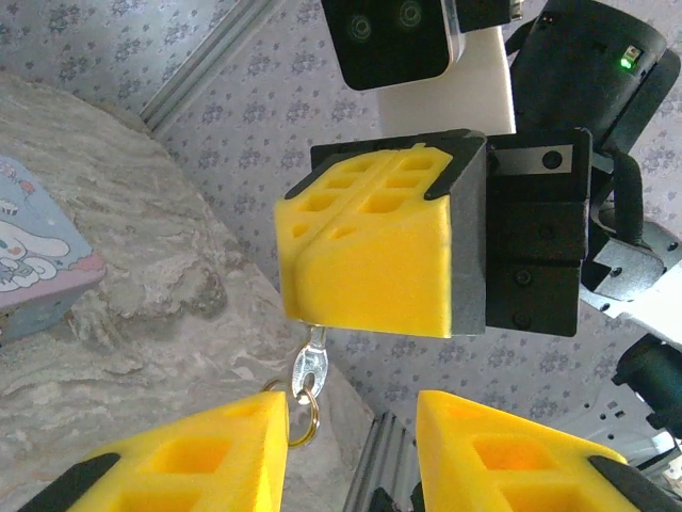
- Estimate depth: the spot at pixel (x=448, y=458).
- roughly 6.6 cm
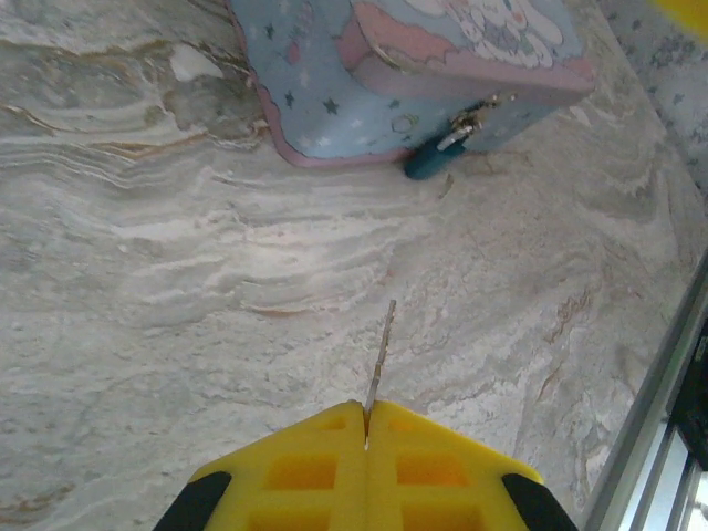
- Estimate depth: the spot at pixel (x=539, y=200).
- roughly 31.3 cm
